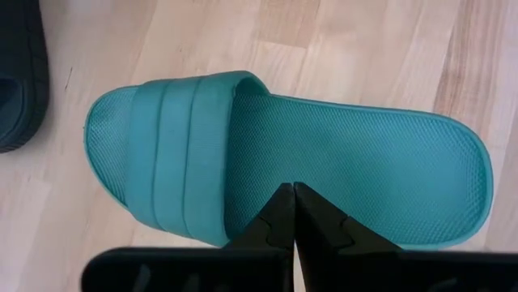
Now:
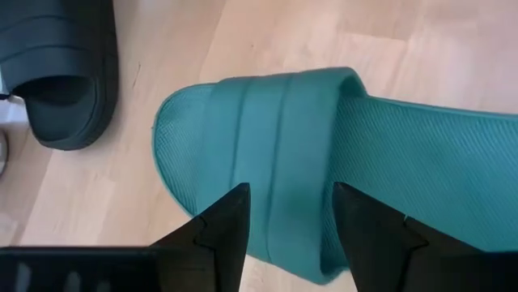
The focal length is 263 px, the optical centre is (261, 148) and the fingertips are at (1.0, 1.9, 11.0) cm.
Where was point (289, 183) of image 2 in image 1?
[198, 171]
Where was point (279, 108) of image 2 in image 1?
[190, 107]
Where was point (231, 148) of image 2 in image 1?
[152, 143]
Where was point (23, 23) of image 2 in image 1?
out of view
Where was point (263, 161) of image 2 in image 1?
[178, 153]
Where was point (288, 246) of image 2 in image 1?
[200, 223]
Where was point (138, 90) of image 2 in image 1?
[71, 92]
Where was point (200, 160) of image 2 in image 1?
[129, 155]
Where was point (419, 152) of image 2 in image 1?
[309, 138]
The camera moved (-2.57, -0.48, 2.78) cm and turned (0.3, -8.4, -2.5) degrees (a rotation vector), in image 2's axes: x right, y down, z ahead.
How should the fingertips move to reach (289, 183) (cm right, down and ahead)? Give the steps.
Same point in image 1: (198, 171)
Lens distortion: small
Without the rotation = (198, 171) rotated by (-0.3, 8.4, 2.5) degrees = (237, 170)
Parallax in x = 237 - 289 = -52 px
Pixels from centre = 237 - 261 = -24 px
Depth = (focal length × move right - pixels from centre × move ahead) / parallax = (263 × (-2.57) - (-24) × 2.78) / (-52) = (-675.91 - (-66.72)) / (-52) = -609.19 / (-52) = 11.7 cm
Right of the camera = (x - centre x) × depth / focal length = (289 - 261) × 11.7 / 263 = 1.2 cm
Down from the camera = (y - centre y) × depth / focal length = (183 - 148) × 11.7 / 263 = 1.6 cm
Offset = (right, down, depth) - fingertips = (1.2, 1.6, 11.7) - (1.0, 1.9, 11.0) = (0.2, -0.3, 0.7) cm
Between the fingers? maybe
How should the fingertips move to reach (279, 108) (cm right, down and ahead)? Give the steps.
Same point in image 1: (190, 107)
Lens distortion: small
Without the rotation = (190, 107) rotated by (-0.3, 8.4, 2.5) degrees = (232, 107)
Parallax in x = 232 - 279 = -47 px
Pixels from centre = 232 - 261 = -29 px
Depth = (focal length × move right - pixels from centre × move ahead) / parallax = (263 × (-2.57) - (-29) × 2.78) / (-47) = (-675.91 - (-80.62)) / (-47) = -595.29 / (-47) = 12.7 cm
Right of the camera = (x - centre x) × depth / focal length = (279 - 261) × 12.7 / 263 = 0.9 cm
Down from the camera = (y - centre y) × depth / focal length = (108 - 148) × 12.7 / 263 = -1.9 cm
Offset = (right, down, depth) - fingertips = (0.9, -1.9, 12.7) - (1.0, 1.9, 11.0) = (-0.1, -3.8, 1.7) cm
Between the fingers? no
